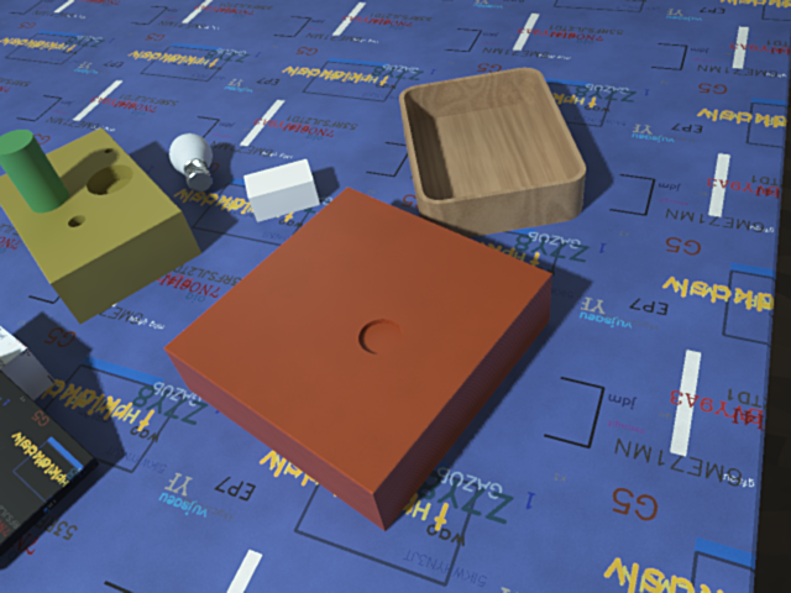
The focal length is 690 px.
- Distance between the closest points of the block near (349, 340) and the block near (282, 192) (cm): 4
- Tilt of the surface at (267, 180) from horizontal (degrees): 0
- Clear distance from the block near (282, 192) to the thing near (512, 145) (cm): 6
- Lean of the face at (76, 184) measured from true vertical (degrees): 90
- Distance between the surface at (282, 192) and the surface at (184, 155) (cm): 8
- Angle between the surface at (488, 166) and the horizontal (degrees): 0
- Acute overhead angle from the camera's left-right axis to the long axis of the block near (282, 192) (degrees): 15
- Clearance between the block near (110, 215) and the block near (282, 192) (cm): 4
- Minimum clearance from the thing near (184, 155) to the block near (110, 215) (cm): 2
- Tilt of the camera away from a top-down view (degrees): 42
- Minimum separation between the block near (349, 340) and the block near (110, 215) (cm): 8
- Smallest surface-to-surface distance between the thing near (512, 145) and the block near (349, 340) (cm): 2
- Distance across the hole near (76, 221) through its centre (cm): 1
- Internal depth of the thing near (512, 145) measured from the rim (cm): 3
